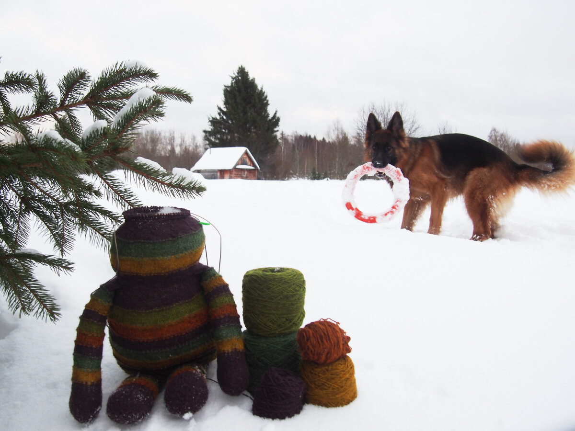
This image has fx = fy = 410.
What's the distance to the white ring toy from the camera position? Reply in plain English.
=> The white ring toy lies at roughly 165.6cm from the camera.
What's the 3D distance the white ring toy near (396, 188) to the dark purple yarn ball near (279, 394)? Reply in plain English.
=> The segment joining the white ring toy near (396, 188) and the dark purple yarn ball near (279, 394) has a length of 124.8cm.
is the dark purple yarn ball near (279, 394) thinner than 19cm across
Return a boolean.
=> true
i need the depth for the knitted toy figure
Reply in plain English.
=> The knitted toy figure is at a depth of 57.0cm.
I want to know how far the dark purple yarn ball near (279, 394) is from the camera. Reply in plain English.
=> Relative to the camera, the dark purple yarn ball near (279, 394) sits at a depth of 54.7cm.
